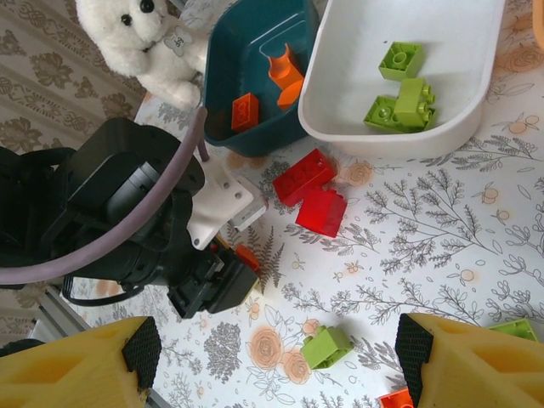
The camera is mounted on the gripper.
Measured from the camera, the farther of the teal container at (252,33) and the white container at (456,31) is the teal container.
To grasp the light green lego at (321,350), the gripper must open about 4.1 centimeters.
A string stretched from the teal container at (252,33) to the light green lego at (321,350) would measure 45.9 centimeters.
Looking at the orange lego at (246,105) and the light green lego at (321,350), the one further back is the orange lego.
